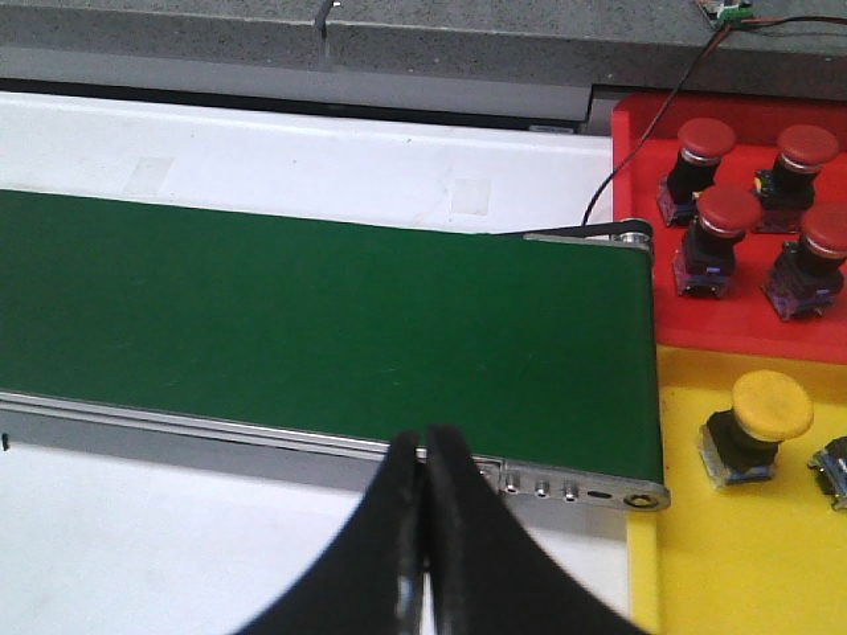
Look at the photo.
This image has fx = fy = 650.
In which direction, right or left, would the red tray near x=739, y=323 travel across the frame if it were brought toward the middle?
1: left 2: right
1: left
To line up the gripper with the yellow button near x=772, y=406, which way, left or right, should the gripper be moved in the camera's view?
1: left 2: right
2: right
